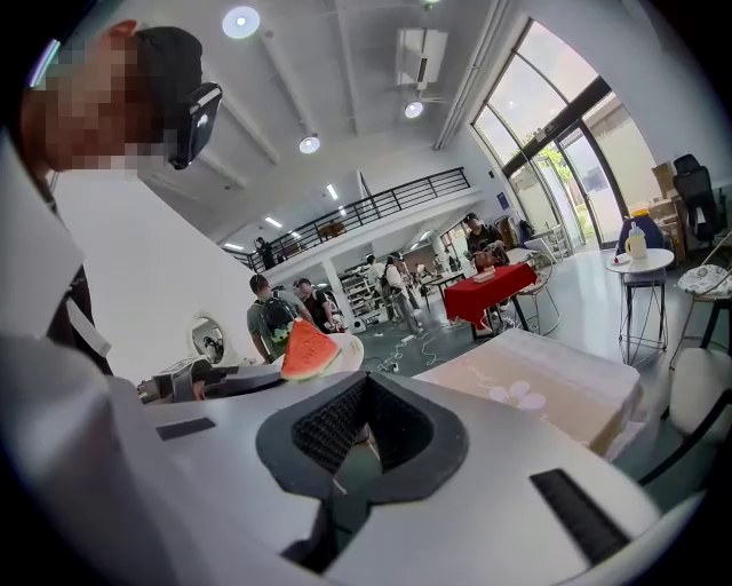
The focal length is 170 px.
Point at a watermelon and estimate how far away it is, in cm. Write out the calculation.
Position in the image: (311, 350)
Endpoints: (287, 346), (330, 363)
Apparent size = sqrt((330 - 287)**2 + (363 - 346)**2) = 46 px
Real size ~ 5.4 cm
Distance from the camera = focal length * real size / apparent size = 170 * 5.4 / 46 = 20.0 cm
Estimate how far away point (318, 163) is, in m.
4.950
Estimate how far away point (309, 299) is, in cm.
258.5
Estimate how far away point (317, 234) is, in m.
5.157
